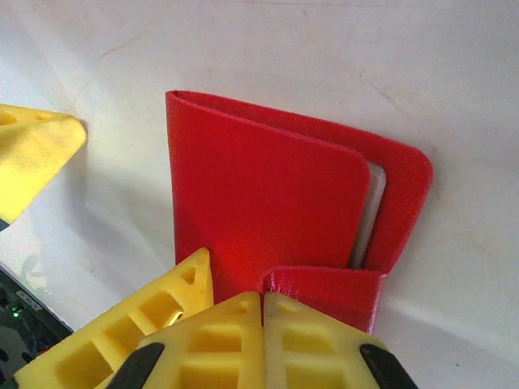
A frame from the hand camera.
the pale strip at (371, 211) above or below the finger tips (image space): Above.
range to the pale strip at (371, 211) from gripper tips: 1.7 inches.
